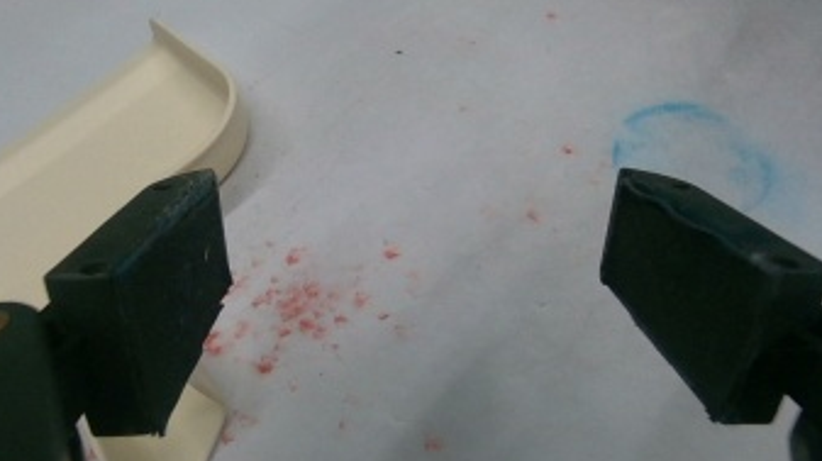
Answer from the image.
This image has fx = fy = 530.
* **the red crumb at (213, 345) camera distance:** 16 centimetres
